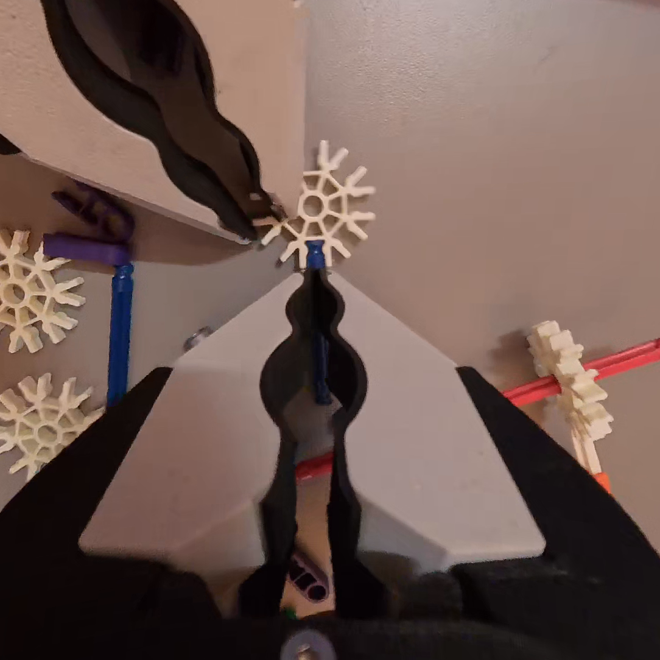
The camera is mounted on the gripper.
the surface at (2, 567) / the surface at (624, 345) distance: 7 inches
the surface at (314, 42) camera distance: 6 inches
more distant: the surface at (251, 50) or the surface at (98, 477): The surface at (251, 50)
distance between the surface at (244, 651) and the surface at (314, 42): 6 inches
measured depth of the surface at (244, 651): 2 inches
camera depth of the surface at (256, 27): 4 inches
farther from camera (the surface at (624, 345) vs the surface at (2, 567)): The surface at (624, 345)
dist the surface at (251, 50) to the surface at (98, 477): 3 inches
